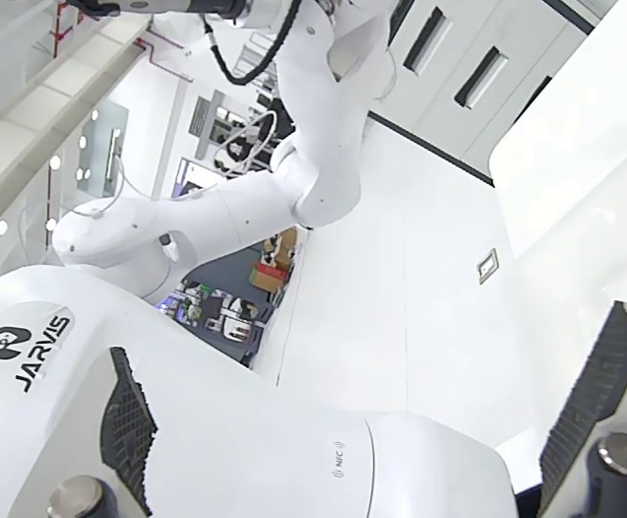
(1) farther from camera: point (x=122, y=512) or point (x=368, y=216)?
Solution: point (x=368, y=216)
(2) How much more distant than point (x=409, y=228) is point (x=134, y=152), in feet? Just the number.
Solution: 10.2
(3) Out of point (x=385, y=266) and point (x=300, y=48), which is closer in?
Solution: point (x=300, y=48)
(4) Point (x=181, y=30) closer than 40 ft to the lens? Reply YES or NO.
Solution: YES.
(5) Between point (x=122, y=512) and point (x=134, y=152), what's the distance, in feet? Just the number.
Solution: 22.1
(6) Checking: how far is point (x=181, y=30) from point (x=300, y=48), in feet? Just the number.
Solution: 21.3
